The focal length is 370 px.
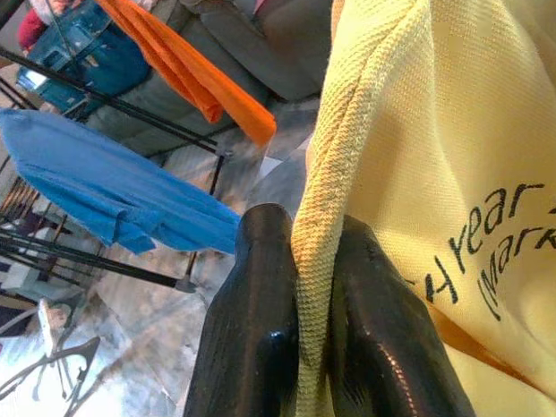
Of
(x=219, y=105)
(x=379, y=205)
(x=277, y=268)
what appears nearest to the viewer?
(x=277, y=268)

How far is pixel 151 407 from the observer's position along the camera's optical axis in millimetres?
1108

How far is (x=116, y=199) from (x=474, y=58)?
2.128 feet

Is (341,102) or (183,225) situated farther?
(183,225)

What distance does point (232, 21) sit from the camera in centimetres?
103.7

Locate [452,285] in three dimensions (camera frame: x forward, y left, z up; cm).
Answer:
(10.6, -5.1, -2.3)

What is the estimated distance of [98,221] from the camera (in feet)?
1.926

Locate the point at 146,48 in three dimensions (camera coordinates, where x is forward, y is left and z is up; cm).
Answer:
(89.8, 32.8, 39.8)

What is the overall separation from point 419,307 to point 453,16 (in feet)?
0.258

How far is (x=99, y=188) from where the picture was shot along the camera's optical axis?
634mm

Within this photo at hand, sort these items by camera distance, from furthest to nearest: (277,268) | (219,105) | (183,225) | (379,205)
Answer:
(219,105) > (183,225) > (379,205) > (277,268)

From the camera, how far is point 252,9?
3.242 ft

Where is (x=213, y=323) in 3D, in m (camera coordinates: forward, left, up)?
(0.060, 0.011, -0.019)

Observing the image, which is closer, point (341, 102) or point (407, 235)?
point (341, 102)

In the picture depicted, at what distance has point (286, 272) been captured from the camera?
0.062 m

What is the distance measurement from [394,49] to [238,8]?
3.486ft

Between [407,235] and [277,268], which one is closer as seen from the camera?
[277,268]

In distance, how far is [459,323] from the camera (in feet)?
0.361

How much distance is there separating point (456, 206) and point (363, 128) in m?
0.061

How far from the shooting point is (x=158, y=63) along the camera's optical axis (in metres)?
0.917

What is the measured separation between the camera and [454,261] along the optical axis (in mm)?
107

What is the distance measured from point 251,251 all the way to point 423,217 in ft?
0.200
